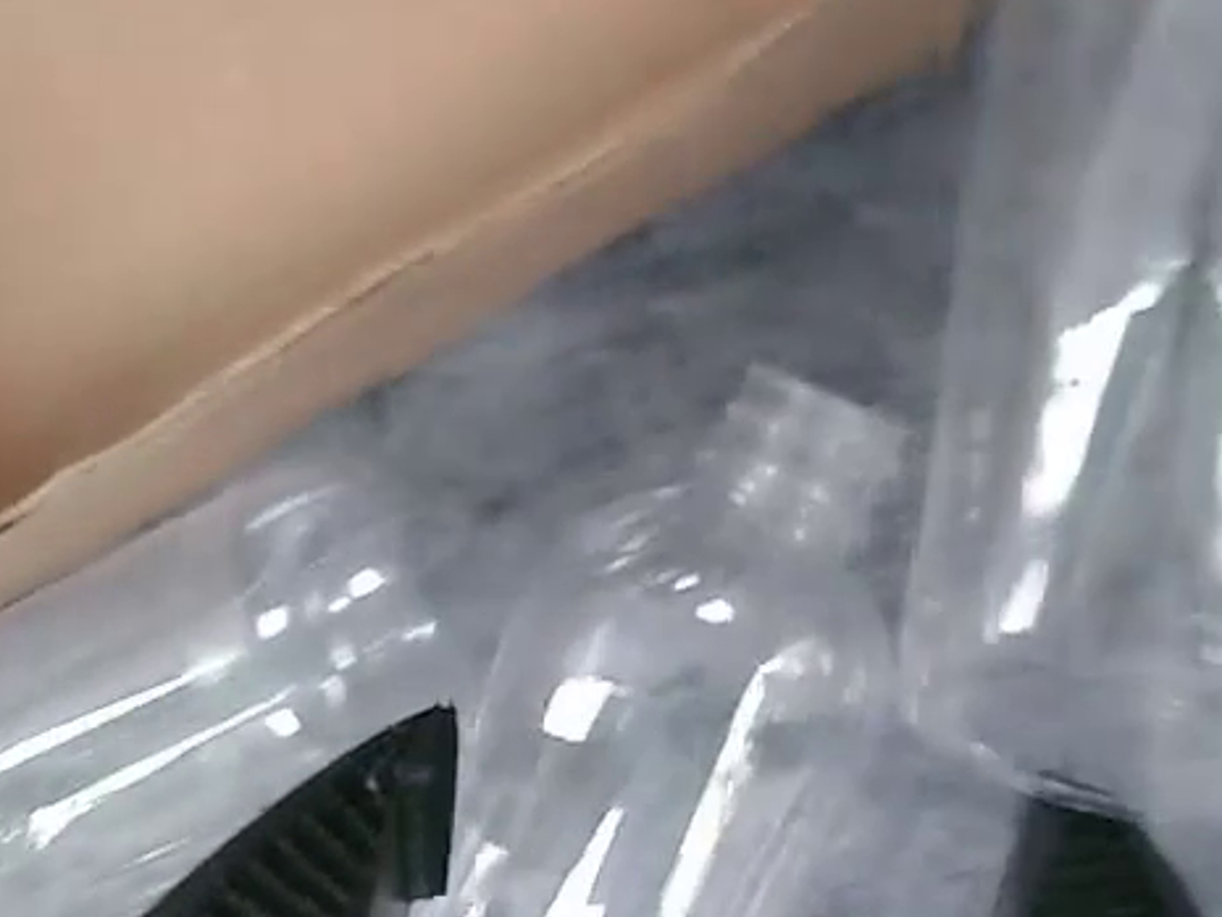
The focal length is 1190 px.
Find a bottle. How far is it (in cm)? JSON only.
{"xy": [684, 697], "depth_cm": 15.9}
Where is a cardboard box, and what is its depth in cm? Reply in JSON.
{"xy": [90, 206], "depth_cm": 17.1}
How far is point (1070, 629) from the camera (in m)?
0.144
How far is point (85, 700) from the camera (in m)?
0.183
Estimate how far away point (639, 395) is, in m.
0.151
